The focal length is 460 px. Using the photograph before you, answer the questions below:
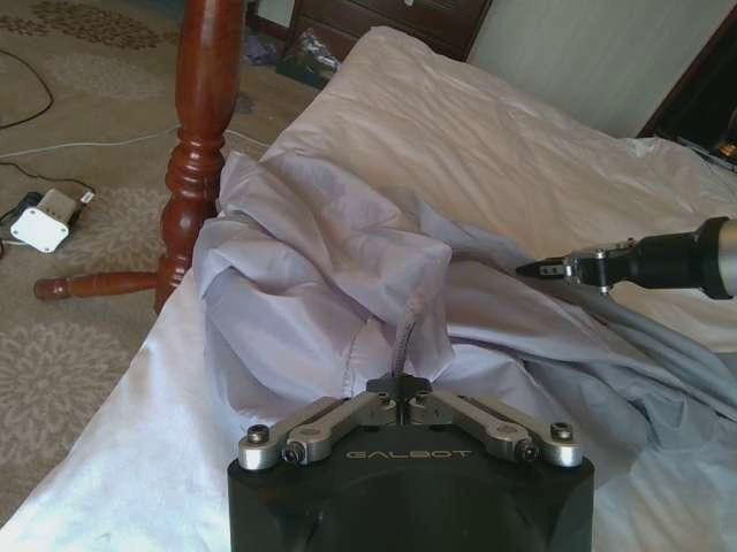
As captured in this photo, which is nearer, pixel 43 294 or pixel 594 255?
pixel 594 255

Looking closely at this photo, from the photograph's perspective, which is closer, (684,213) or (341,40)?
(684,213)

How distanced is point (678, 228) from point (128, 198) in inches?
60.43

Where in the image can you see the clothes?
[334, 276]

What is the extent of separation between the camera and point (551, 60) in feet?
11.048

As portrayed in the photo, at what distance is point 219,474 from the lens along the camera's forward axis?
0.275 metres

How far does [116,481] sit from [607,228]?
35.67 inches

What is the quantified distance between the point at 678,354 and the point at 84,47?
2.653 m

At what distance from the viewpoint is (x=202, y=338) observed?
344 millimetres

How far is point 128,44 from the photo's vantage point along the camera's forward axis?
2.346 m

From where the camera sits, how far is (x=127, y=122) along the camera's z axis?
5.819 ft

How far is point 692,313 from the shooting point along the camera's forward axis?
0.743 m

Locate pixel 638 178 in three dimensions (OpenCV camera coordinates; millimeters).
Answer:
(772, -297, 1301)

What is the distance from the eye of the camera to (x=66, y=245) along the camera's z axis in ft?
3.944

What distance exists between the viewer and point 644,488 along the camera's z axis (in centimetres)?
42.3

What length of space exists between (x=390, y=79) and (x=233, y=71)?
1.770ft

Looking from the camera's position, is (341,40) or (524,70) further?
(524,70)

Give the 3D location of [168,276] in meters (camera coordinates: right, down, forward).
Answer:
(-0.419, -0.011, 0.941)
